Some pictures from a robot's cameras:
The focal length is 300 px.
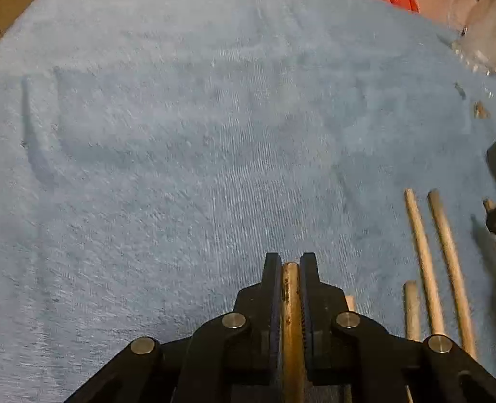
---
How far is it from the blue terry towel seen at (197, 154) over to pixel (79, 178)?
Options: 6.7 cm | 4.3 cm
6.7 cm
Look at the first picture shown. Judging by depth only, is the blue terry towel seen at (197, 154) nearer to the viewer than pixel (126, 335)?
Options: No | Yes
No
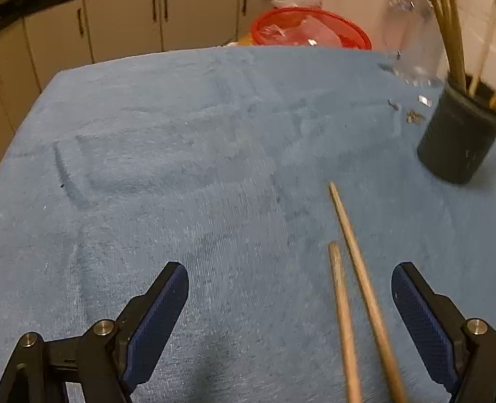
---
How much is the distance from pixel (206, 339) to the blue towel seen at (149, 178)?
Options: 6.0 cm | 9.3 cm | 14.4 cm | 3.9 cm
14.4 cm
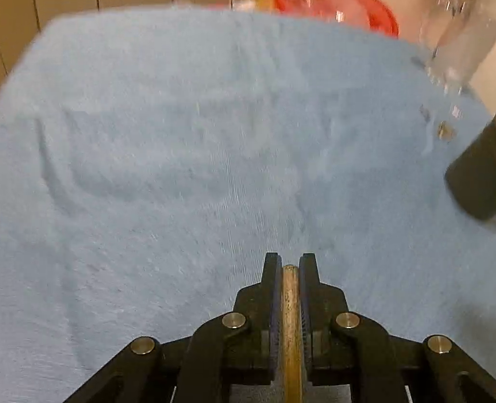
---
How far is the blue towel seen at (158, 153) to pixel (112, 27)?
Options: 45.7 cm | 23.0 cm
23.0 cm
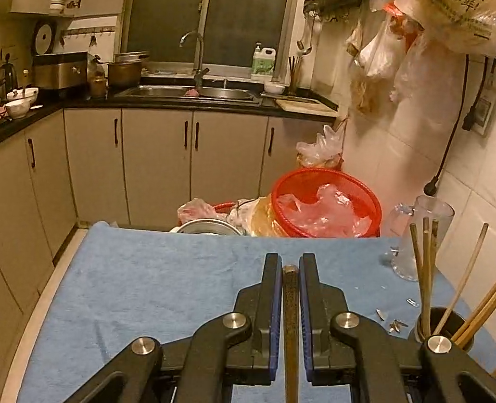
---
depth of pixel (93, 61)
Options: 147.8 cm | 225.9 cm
147.8 cm
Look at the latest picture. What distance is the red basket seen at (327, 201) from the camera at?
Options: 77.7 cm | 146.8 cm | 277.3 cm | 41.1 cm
77.7 cm
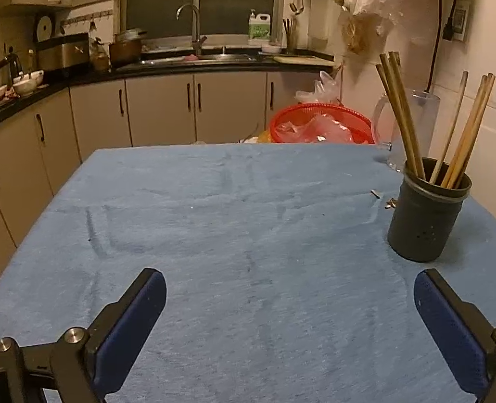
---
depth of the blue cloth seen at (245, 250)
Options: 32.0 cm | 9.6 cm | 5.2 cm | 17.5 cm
32.0 cm
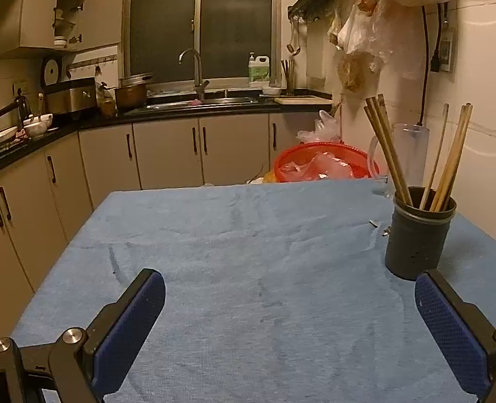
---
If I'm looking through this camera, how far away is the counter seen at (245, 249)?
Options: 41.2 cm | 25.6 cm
41.2 cm
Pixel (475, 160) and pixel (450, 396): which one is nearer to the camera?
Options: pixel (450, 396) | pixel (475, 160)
pixel (450, 396)
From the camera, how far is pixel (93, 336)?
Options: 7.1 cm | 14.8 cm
7.1 cm
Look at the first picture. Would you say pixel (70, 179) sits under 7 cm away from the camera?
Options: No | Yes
No
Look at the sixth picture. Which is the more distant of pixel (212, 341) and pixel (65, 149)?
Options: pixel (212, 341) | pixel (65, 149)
pixel (65, 149)
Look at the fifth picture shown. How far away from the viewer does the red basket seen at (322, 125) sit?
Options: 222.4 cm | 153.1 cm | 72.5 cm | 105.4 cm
72.5 cm
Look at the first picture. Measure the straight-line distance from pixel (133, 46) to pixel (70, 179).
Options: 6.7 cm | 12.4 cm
12.4 cm
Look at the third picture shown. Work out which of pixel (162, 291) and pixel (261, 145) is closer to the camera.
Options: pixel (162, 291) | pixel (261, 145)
pixel (162, 291)
